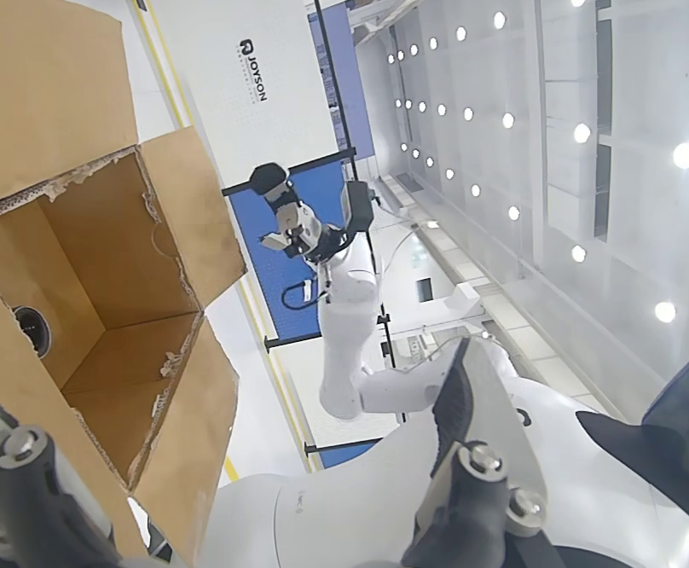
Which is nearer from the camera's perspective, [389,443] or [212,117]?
[389,443]

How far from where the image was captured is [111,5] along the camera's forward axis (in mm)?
2195

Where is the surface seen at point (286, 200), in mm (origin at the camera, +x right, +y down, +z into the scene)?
(-87, -124, 617)

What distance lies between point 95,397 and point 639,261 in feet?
19.249

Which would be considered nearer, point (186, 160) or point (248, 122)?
point (186, 160)

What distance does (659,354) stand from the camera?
4.996m

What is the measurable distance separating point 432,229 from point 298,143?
4.912 metres

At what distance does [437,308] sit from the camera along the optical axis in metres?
6.907

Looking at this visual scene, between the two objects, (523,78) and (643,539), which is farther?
(523,78)

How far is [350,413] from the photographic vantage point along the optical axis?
33.62 inches

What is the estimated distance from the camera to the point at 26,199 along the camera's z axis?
0.806ft

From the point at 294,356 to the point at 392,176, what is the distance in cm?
506.2

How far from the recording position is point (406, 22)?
7247 millimetres

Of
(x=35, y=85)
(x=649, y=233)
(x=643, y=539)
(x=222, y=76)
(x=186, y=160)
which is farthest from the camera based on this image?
(x=649, y=233)

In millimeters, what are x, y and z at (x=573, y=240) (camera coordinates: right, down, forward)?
(2888, -543, 5823)

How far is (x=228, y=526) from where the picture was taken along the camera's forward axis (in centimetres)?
54.6

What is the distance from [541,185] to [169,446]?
6.508m

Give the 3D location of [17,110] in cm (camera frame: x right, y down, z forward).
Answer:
(-20.4, -11.3, 23.0)

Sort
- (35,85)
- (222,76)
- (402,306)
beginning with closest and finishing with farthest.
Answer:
1. (35,85)
2. (222,76)
3. (402,306)

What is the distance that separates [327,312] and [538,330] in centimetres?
635.1

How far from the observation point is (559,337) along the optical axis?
613.3 centimetres

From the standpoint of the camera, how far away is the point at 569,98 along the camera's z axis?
17.740 ft

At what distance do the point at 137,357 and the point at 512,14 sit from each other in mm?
6741
